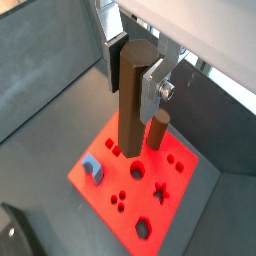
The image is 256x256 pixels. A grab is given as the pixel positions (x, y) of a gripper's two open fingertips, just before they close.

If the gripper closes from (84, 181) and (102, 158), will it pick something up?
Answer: Yes

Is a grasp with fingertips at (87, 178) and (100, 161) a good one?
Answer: Yes

